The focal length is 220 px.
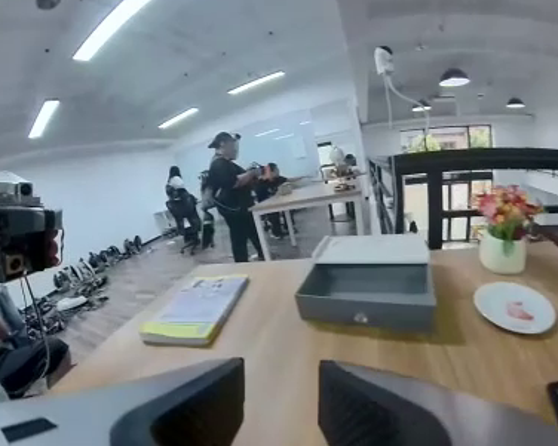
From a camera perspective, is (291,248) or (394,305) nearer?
(394,305)

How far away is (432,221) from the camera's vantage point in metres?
0.799

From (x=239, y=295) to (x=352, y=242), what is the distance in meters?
0.312

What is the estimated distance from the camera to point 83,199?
4.273m

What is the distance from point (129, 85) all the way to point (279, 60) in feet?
10.758

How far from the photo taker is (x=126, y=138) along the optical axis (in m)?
4.942

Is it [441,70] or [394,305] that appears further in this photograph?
[441,70]

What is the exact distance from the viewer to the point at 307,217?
4601mm

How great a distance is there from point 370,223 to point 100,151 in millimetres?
6320

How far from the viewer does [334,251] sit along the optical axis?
50.9cm

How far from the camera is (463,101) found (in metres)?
4.949

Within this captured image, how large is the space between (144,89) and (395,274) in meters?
6.041

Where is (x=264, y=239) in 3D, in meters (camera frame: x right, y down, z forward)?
(-0.135, 0.153, 2.118)

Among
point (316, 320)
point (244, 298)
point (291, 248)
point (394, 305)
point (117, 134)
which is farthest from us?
point (117, 134)

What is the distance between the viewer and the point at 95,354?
0.379 m

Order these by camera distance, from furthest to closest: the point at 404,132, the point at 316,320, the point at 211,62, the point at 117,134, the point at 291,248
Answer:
the point at 404,132, the point at 117,134, the point at 211,62, the point at 291,248, the point at 316,320

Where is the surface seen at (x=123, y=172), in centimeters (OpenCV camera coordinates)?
(-409.6, -143.6, 530.1)

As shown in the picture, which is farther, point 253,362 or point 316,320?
point 316,320

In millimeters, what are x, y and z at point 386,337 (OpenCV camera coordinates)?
(175, 181, 310)

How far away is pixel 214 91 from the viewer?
5.315 meters

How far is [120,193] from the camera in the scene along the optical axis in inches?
202.87

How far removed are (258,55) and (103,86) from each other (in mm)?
3239

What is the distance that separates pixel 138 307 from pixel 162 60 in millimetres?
4330
